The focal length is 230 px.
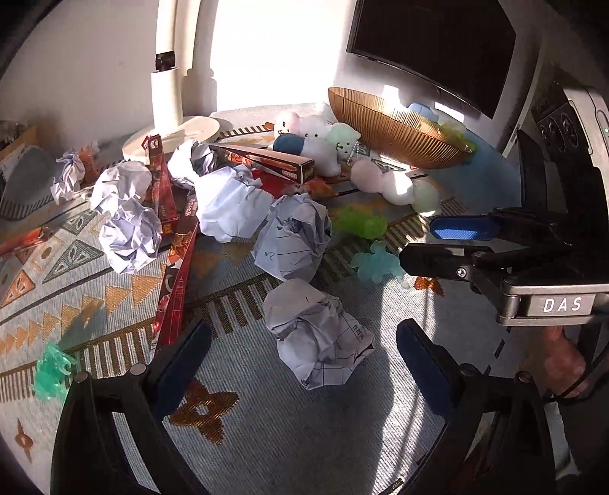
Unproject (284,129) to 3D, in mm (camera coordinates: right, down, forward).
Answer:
(-22, -163, 274)

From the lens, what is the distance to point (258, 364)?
126 millimetres

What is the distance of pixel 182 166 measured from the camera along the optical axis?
0.606ft

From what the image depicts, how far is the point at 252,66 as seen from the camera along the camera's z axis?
33.7cm

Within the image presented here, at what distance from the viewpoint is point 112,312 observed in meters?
0.124

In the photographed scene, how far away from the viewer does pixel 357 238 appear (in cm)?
20.5

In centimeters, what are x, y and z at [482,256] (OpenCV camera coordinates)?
(8.4, 0.1, 8.5)

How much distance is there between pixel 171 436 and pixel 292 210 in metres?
0.159

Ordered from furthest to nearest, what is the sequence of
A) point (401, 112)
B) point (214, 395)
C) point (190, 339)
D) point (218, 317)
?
point (401, 112) > point (218, 317) > point (214, 395) > point (190, 339)

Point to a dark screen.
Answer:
(430,42)

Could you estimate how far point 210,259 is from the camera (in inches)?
6.63

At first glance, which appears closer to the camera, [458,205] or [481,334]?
[481,334]

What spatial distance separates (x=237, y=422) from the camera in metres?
0.101

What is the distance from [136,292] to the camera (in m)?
0.138

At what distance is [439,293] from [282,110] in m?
0.445

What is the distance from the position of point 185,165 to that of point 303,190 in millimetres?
113

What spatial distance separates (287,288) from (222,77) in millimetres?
428

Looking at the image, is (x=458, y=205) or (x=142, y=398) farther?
(x=458, y=205)
